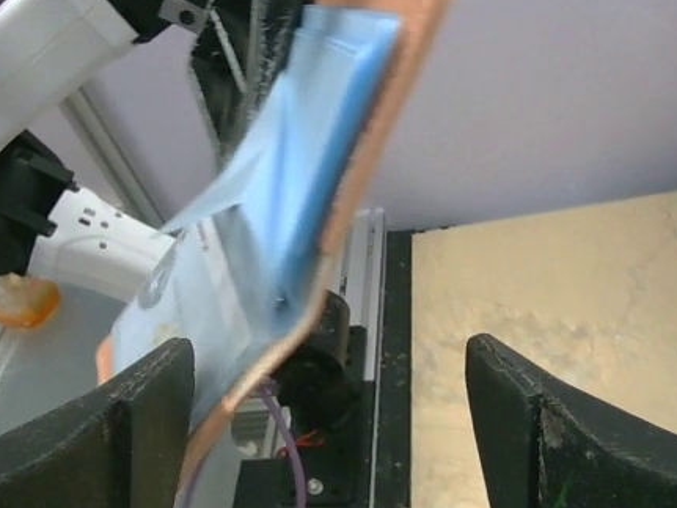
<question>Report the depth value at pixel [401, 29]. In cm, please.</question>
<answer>about 12.2cm</answer>
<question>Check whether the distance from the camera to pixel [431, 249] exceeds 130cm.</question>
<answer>no</answer>
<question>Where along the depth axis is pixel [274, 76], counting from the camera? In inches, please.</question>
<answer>about 7.3in</answer>
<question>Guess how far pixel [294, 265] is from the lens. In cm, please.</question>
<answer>about 13.3cm</answer>
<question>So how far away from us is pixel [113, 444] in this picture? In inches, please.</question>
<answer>about 3.7in</answer>
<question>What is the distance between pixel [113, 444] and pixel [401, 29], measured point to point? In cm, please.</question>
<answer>about 9.1cm</answer>
